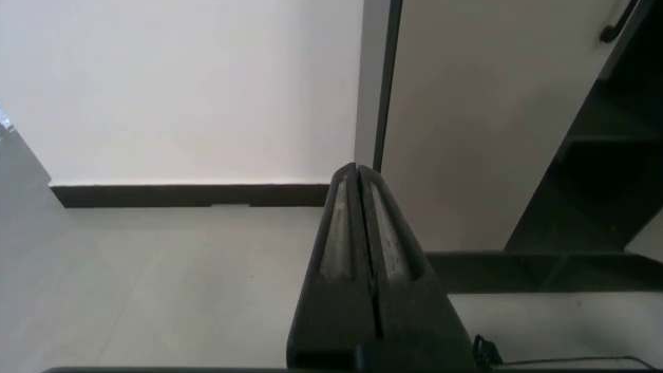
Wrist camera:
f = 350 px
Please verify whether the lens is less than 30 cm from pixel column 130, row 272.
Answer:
No.
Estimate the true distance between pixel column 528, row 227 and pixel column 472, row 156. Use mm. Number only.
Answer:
345
